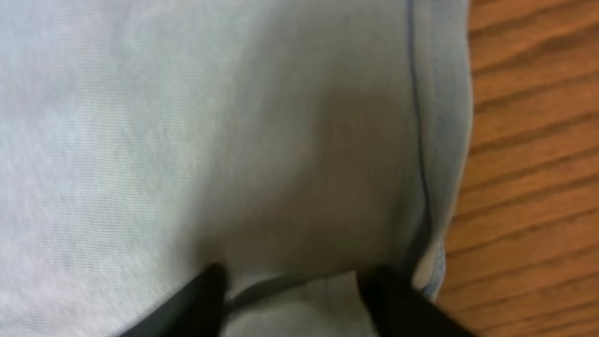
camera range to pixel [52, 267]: 10cm.
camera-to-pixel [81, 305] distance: 10cm.
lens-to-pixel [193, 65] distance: 9cm.
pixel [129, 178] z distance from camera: 10cm.
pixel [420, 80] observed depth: 9cm.
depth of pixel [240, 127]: 9cm.
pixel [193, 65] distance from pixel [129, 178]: 4cm.
